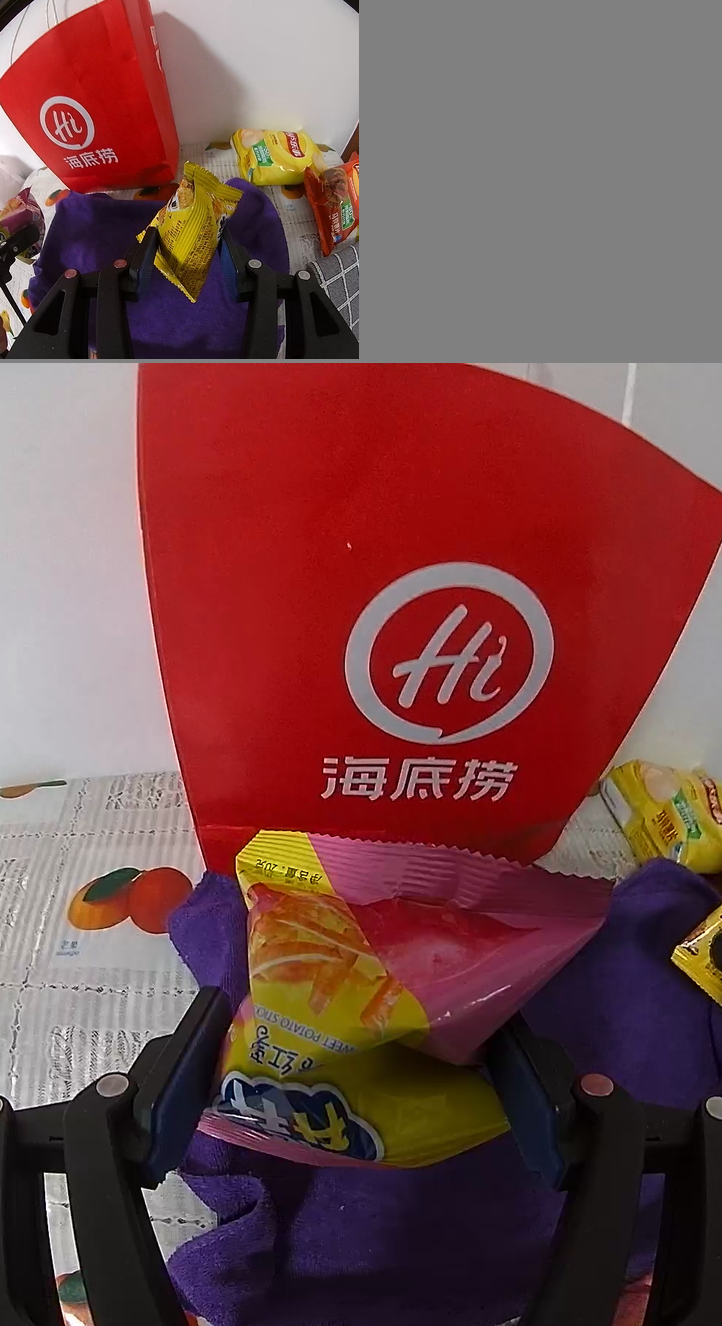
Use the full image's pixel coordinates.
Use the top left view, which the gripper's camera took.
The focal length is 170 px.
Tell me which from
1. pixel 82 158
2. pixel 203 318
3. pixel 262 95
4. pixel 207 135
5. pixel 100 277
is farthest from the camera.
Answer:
pixel 207 135

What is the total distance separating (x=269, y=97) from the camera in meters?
0.24

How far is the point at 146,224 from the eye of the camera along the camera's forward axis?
0.23 metres

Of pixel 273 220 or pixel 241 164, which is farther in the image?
pixel 241 164

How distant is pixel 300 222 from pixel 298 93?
22.8cm

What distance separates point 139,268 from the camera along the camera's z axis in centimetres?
6.9

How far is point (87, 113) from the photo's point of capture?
156 millimetres

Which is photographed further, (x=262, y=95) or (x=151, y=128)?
(x=262, y=95)

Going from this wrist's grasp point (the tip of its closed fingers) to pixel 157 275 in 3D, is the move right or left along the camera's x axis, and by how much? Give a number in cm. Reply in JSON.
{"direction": "left", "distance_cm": 3.6}

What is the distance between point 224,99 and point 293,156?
0.478 ft

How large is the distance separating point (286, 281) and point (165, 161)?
0.20m

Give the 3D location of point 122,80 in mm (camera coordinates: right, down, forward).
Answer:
(-54, -92, 134)

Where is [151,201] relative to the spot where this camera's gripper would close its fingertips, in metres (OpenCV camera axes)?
(-0.044, -0.014, 0.093)

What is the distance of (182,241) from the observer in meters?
0.09

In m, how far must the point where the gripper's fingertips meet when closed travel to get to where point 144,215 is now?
0.11

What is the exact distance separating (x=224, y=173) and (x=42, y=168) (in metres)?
0.50

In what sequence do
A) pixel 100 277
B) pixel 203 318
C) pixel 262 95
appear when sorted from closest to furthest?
pixel 100 277 < pixel 203 318 < pixel 262 95

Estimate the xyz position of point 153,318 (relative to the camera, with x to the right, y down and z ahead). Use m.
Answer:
(-0.033, 0.162, 0.149)

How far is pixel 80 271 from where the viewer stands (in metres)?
0.19

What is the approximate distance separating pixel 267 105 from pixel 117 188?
303 mm

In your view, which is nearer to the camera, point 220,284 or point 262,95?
point 220,284

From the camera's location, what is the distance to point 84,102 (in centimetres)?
14.5

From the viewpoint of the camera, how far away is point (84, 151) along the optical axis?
0.20 m

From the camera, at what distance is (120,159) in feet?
0.71

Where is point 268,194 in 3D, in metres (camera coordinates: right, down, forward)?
(0.138, 0.023, 0.238)

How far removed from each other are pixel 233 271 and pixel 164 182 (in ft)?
0.69

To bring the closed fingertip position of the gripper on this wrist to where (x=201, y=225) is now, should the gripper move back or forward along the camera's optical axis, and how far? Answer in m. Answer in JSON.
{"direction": "back", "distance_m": 0.043}
